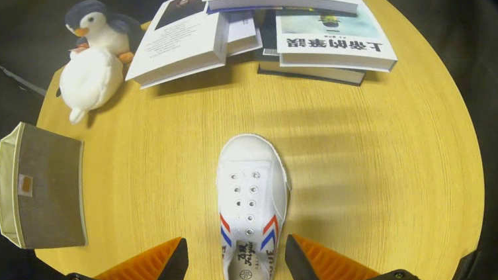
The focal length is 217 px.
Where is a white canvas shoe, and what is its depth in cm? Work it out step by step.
Pixel: (251, 213)
Endpoints: (220, 222), (285, 218)
Apparent size = √((285 - 220)² + (222 - 218)²) = 65 px
True size ≈ 7.5 cm
Distance = focal length · true size / apparent size = 217 · 7.5 / 65 = 25.0 cm
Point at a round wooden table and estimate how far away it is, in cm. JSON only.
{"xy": [375, 173], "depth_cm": 24.6}
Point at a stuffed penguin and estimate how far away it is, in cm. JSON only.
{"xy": [105, 35], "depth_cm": 33.6}
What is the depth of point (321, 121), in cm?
28.3
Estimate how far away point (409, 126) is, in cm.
23.9
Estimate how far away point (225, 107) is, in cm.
32.8
